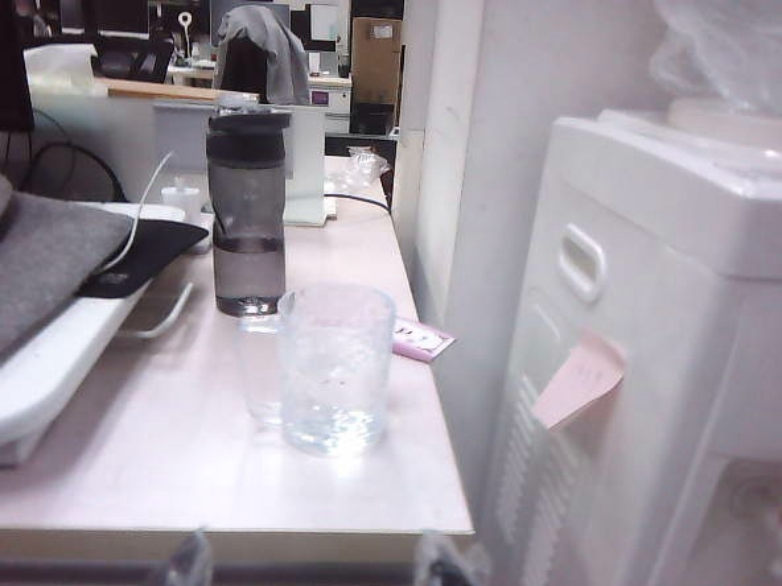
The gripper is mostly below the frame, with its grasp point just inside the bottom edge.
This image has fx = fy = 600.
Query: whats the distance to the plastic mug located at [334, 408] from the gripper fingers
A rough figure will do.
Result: 28 cm from the fingertips.
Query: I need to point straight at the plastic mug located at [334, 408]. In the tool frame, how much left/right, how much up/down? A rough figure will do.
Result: It's 2 cm to the left and 15 cm down.
